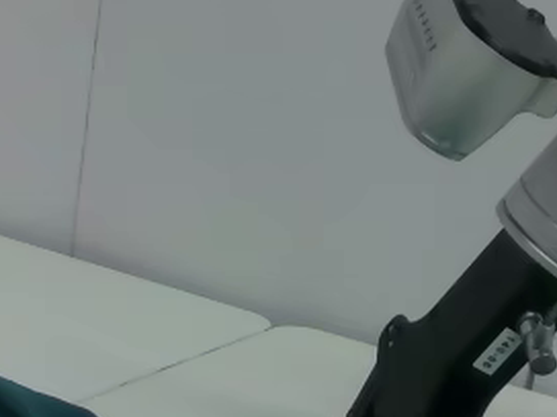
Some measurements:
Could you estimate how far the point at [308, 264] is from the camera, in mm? 939 mm
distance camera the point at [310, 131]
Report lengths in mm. 929 mm
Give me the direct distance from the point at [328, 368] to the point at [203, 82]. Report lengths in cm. 25.8 cm
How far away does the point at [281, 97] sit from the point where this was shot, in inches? 36.8 in
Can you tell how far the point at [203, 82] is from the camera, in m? 0.962 m
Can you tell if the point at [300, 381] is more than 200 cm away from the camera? no
